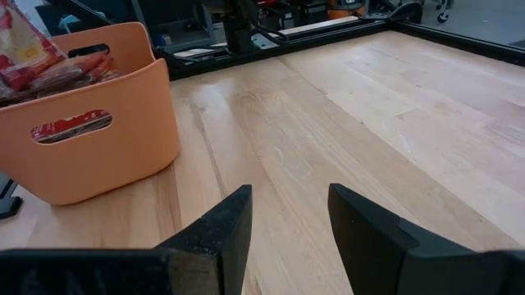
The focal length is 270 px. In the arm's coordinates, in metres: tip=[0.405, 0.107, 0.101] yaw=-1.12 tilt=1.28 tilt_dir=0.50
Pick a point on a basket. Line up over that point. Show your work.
Basket: pixel (123, 156)
Spot straight below the gripper: below the image
Gap right in the image ≈ -0.161 m
Gap up in the image ≈ 0.127 m
Image right, in the arm's axes = (cos(yaw), sin(yaw)) = (cos(-1.12), sin(-1.12)) = (0.436, -0.900)
Image up, in the arm's axes = (-sin(yaw), cos(yaw)) = (0.900, 0.436)
Move = gap right × image right + gap up × image up = -0.161 × (0.436, -0.900) + 0.127 × (0.900, 0.436) = (0.044, 0.200) m
Goal = tip + move = (0.405, 0.107) + (0.044, 0.200) = (0.449, 0.307) m
Length of the move = √(0.044² + 0.200²) = 0.205 m
Lined up before the move (within 0.02 m)? 0.205 ≥ 0.02, so no
